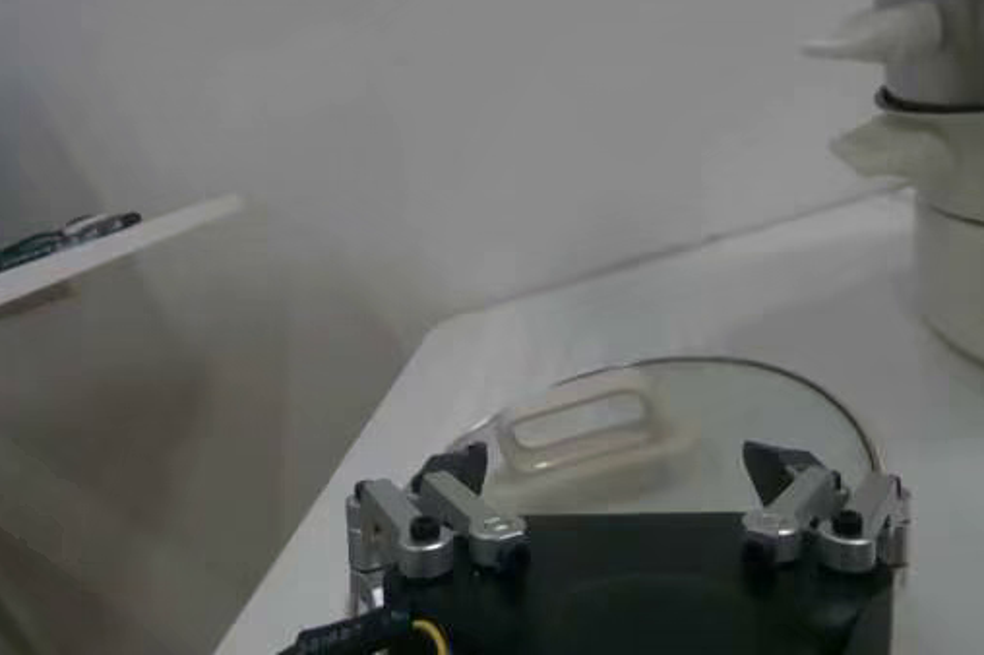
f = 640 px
Query: I need the length of the handle at 893,33. Measure in centimetres.
Result: 6.8 centimetres.
